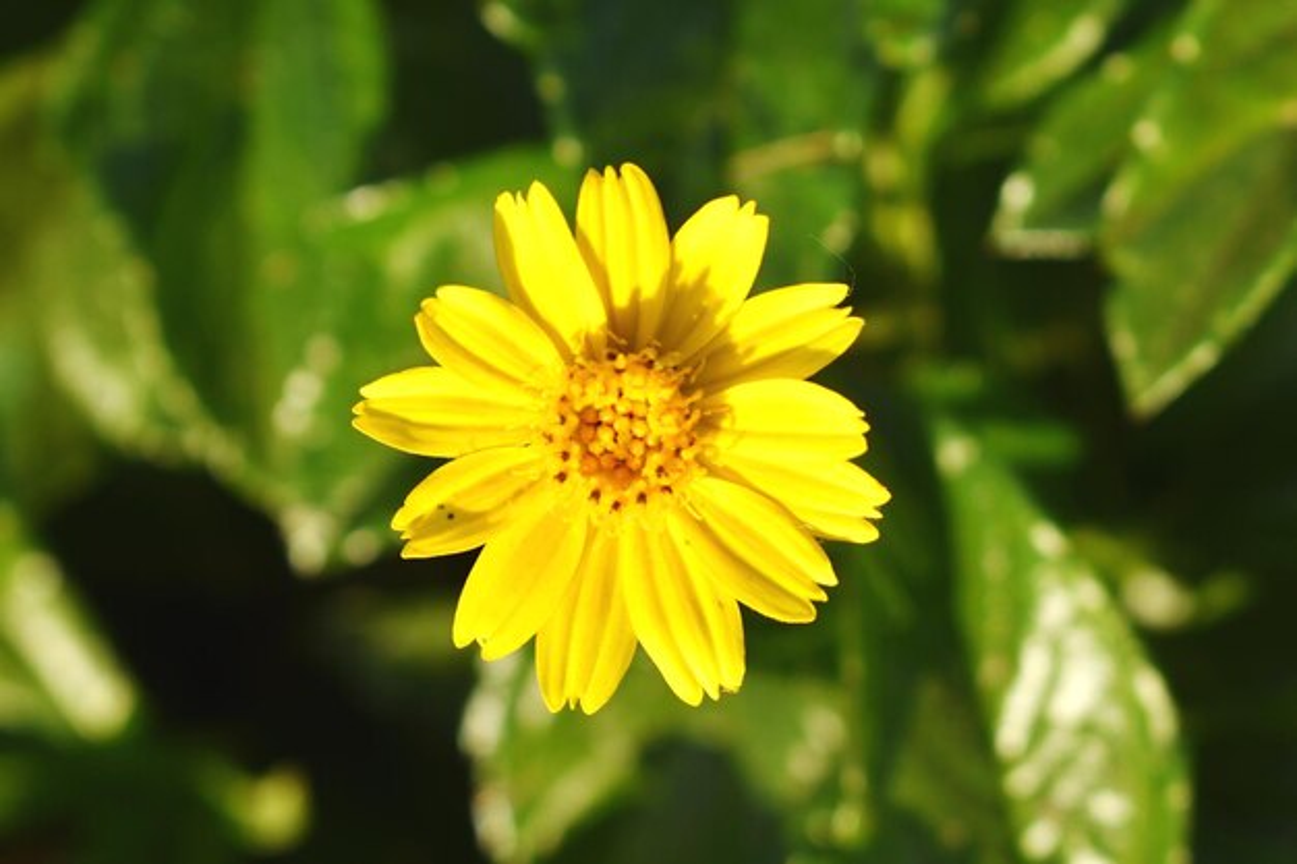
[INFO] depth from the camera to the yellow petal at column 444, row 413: 12.6 centimeters
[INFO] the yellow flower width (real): 2.9 centimeters
